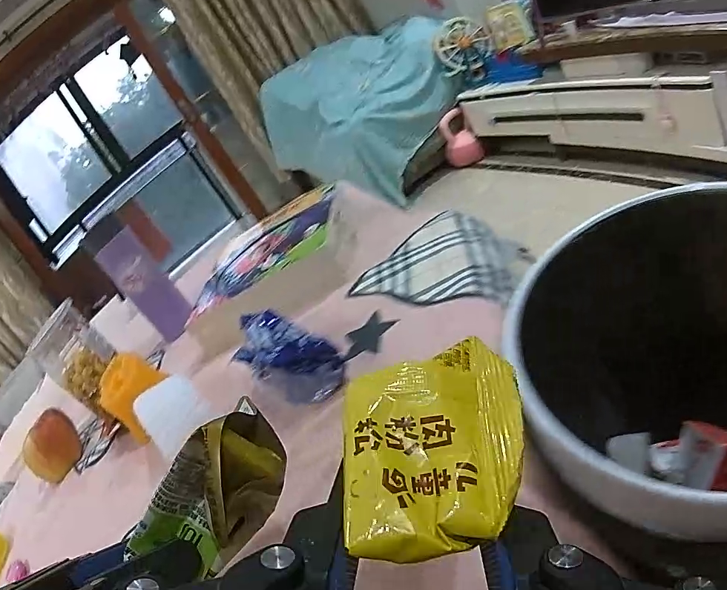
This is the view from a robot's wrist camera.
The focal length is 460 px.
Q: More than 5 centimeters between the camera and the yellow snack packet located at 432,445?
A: yep
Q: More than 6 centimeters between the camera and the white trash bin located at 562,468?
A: yep
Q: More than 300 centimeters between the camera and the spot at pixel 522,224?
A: nope
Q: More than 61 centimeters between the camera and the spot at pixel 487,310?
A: nope
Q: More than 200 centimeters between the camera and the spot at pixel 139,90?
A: yep
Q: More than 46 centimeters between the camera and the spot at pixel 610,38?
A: yep
